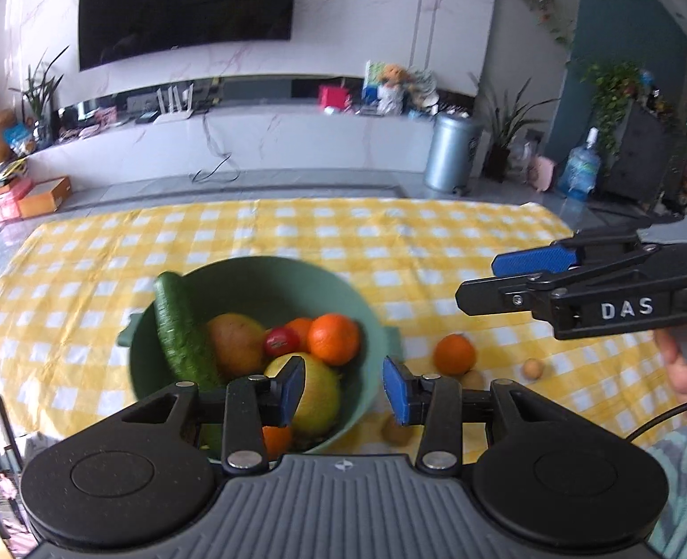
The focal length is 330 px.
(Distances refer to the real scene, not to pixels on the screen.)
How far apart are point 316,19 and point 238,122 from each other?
719 mm

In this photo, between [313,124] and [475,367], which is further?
[313,124]

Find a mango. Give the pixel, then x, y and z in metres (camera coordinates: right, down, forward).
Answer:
[238,345], at (-0.086, 0.053, 0.258)

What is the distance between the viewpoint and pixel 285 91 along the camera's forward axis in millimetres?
1649

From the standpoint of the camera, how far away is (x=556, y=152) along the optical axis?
6.990 feet

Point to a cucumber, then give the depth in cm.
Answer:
[181, 329], 22.5 cm

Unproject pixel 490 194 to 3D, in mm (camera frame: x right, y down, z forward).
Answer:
(845, -491, 1733)

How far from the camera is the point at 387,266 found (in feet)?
1.461

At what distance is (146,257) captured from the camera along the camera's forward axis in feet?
1.353

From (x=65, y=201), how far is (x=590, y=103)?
3.711m

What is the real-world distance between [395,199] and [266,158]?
120.8cm

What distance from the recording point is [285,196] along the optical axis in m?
1.438

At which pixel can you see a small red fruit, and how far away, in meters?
(282, 341), 0.259 meters

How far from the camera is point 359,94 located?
1.712m

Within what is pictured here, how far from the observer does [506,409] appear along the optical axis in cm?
7.5

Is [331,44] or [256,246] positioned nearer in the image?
[256,246]

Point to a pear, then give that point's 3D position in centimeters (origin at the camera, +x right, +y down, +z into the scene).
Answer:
[317,394], at (-1.9, 8.3, 22.9)

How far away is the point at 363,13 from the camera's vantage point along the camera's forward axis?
1373 millimetres

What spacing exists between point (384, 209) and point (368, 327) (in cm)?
34.4

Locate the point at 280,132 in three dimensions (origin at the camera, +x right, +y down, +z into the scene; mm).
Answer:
(-317, -741, 1533)

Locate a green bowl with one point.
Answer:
(297, 281)

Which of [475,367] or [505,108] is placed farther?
[505,108]
